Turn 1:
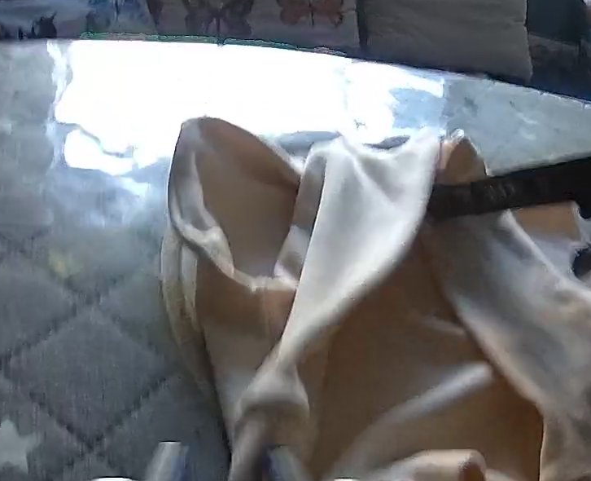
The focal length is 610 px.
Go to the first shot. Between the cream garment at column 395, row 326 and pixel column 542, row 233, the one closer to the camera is the cream garment at column 395, row 326.
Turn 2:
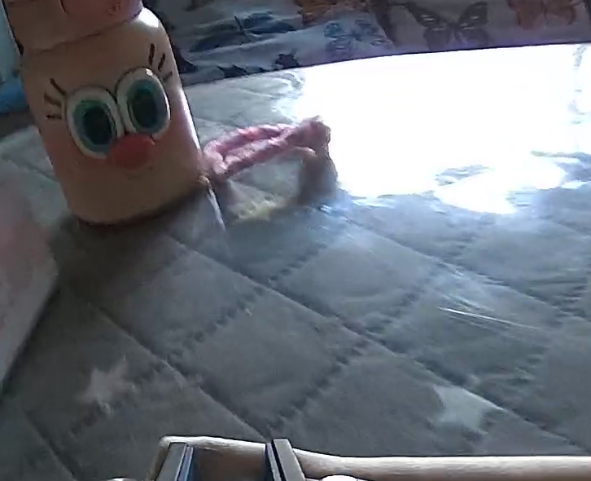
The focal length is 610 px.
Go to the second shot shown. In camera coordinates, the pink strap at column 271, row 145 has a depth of 328 mm.
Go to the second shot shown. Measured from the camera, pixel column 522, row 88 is 397 mm away.
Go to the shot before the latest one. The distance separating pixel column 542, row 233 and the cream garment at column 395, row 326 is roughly 199 mm.
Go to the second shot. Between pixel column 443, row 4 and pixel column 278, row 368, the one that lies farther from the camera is pixel column 443, row 4.
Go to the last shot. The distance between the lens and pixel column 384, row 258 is 251 mm.
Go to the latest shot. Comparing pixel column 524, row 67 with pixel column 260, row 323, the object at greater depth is pixel column 524, row 67.
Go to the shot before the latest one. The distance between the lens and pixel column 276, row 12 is 1706 mm.
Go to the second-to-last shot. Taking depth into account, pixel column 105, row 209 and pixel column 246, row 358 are 149 mm apart.
